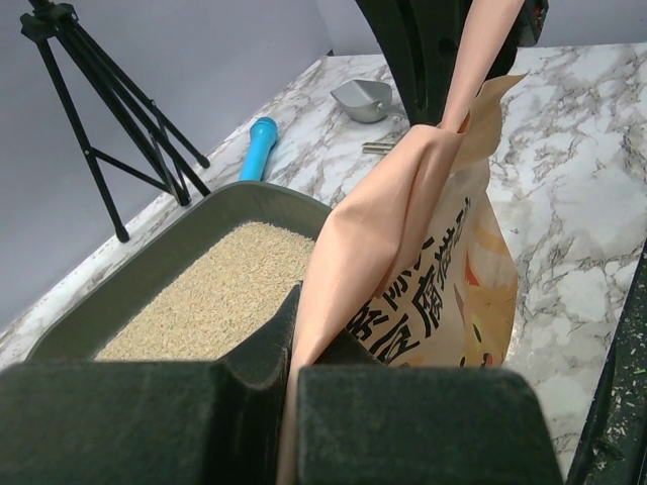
In this image, the depth of point (290, 359) is roughly 84 mm.
In this image, the depth of point (84, 206) is roughly 652 mm.
In this image, the depth of point (122, 39) is roughly 630 mm.
In this image, the depth of point (350, 45) is roughly 948 mm.
In this image, the depth of point (333, 449) is roughly 30 mm.
